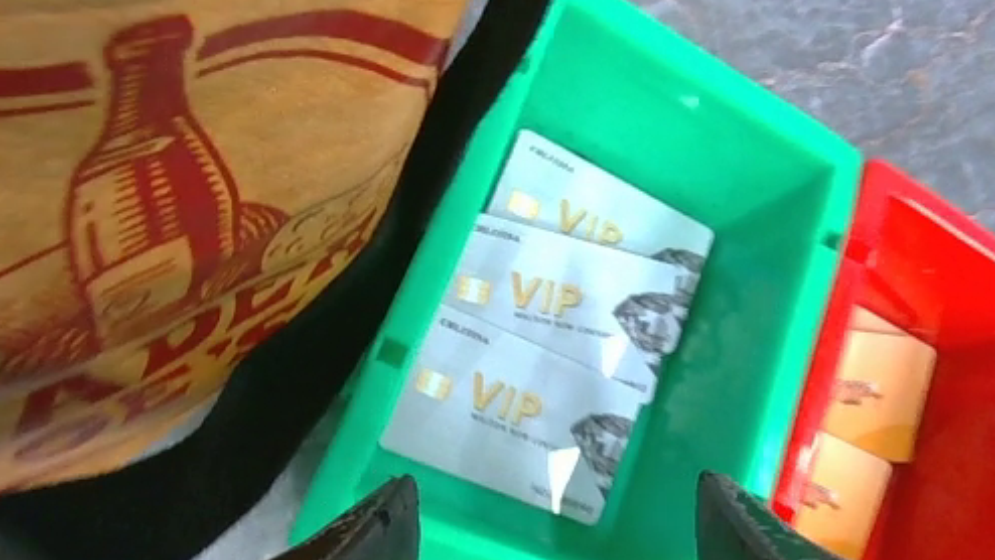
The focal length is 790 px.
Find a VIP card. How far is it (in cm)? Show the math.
Position in the image: (601, 307)
Endpoints: (547, 347), (593, 246)
Size in pixels = sqrt((593 - 547)**2 + (347 - 246)**2) = 111 px
Real size ~ 4.1 cm
Depth = focal length * real size / size in pixels = 790 * 4.1 / 111 = 29.2 cm
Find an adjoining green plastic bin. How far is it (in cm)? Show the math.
Position in the image: (609, 85)
Endpoints: (422, 247), (790, 424)
Size in pixels = sqrt((790 - 422)**2 + (424 - 247)**2) = 408 px
Real size ~ 11.9 cm
Depth = focal length * real size / size in pixels = 790 * 11.9 / 408 = 23.0 cm
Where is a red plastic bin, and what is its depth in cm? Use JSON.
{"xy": [971, 524], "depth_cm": 29.9}
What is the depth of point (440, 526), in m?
0.232
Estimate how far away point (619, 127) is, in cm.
27.4
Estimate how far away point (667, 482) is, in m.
0.273
